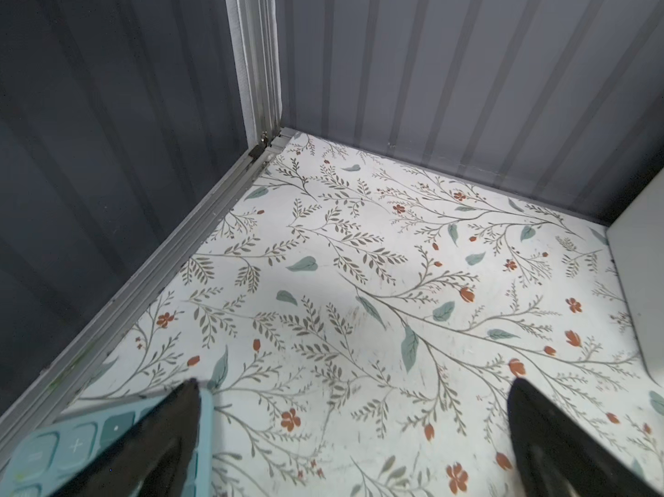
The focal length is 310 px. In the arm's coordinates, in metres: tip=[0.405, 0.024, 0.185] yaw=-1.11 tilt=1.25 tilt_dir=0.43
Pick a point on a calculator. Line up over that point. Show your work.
Calculator: pixel (58, 449)
Where the gripper would land: (324, 487)
Gap right in the picture ≈ -0.171 m
Gap up in the picture ≈ 0.016 m
Picture right, in the arm's axes = (cos(yaw), sin(yaw)) = (cos(-1.11), sin(-1.11)) = (0.445, -0.896)
Picture up, in the arm's axes = (-sin(yaw), cos(yaw)) = (0.896, 0.445)
Move = gap right × picture right + gap up × picture up = -0.171 × (0.445, -0.896) + 0.016 × (0.896, 0.445) = (-0.062, 0.160) m
Goal = tip + move = (0.405, 0.024) + (-0.062, 0.160) = (0.343, 0.184) m
Distance to move = √((-0.062)² + 0.160²) = 0.172 m
Lined up before moving (within 0.02 m)? 0.172 ≥ 0.02, so no
